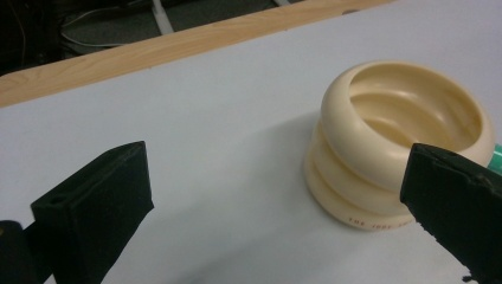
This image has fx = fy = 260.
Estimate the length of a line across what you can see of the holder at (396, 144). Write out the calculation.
Actual size ≈ 12.6 cm
Opposite edges: (312, 194), (459, 85)
Apparent size = √((459 − 312)² + (194 − 85)²) = 183 px
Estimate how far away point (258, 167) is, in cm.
24.2
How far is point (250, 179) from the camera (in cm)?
23.5
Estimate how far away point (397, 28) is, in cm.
38.0
